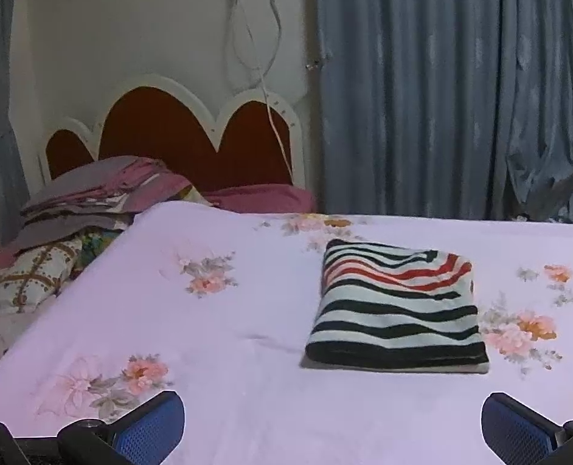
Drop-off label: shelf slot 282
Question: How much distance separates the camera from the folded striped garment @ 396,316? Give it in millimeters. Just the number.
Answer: 543

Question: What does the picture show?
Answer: A folded striped garment lies on a bed with a floral sheet, with a headboard, a pile of fabric and curtains behind, and gripper fingers at the bottom edge.

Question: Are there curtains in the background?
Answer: Yes, there are.

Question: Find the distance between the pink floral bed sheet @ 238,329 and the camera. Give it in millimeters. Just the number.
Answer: 579

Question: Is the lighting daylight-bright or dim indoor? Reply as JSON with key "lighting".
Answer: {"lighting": "dim indoor"}

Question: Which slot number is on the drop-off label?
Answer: Slot 282

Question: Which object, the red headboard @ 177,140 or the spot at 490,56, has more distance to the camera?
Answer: red headboard @ 177,140

